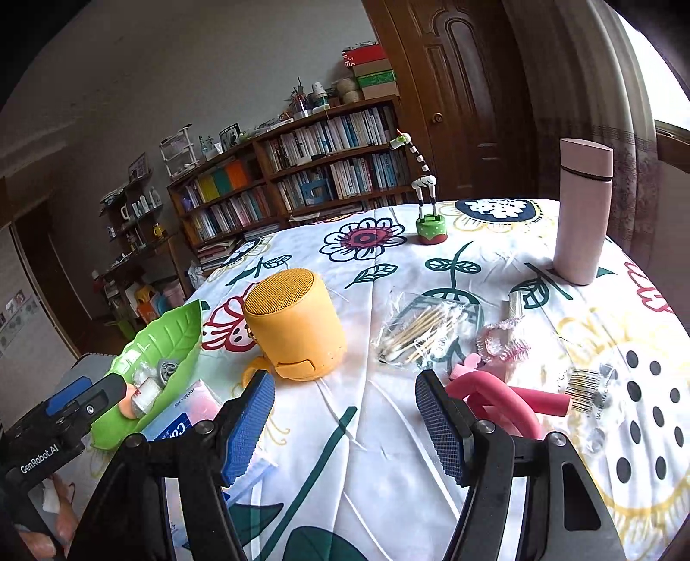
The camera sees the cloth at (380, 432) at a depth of 6.8 in.
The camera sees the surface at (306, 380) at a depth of 8.7 in.
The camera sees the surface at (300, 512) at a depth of 5.4 in.
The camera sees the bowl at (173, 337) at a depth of 13.2 in.
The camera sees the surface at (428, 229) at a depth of 13.8 in.
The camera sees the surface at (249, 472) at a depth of 5.8 in.
